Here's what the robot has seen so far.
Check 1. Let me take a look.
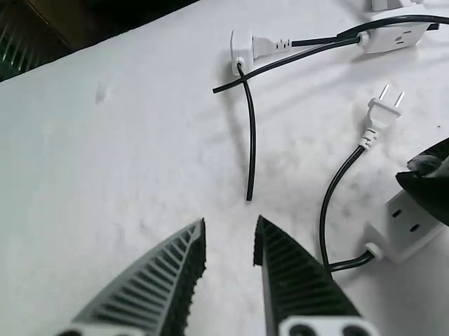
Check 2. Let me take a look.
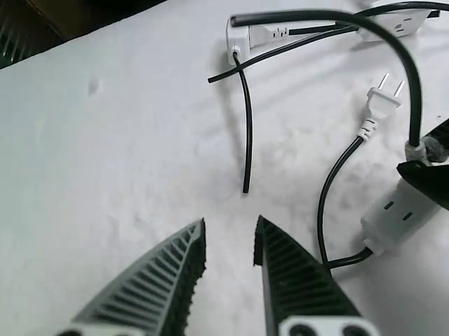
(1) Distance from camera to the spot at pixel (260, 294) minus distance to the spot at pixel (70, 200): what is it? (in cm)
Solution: -6.5 centimetres
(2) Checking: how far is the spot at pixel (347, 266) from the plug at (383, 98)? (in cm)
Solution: 11.7 centimetres
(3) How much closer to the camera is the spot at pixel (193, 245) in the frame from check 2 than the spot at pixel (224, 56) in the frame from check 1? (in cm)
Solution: 16.9 centimetres
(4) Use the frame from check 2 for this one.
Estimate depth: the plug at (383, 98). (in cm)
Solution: 21.9 centimetres
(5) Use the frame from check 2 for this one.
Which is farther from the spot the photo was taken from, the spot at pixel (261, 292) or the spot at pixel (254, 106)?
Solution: the spot at pixel (254, 106)
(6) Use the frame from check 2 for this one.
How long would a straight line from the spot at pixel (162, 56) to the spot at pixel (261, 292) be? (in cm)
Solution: 21.6 centimetres
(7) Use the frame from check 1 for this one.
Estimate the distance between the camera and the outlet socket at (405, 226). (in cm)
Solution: 16.4 centimetres
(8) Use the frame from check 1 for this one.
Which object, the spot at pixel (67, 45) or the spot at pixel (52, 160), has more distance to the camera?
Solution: the spot at pixel (67, 45)
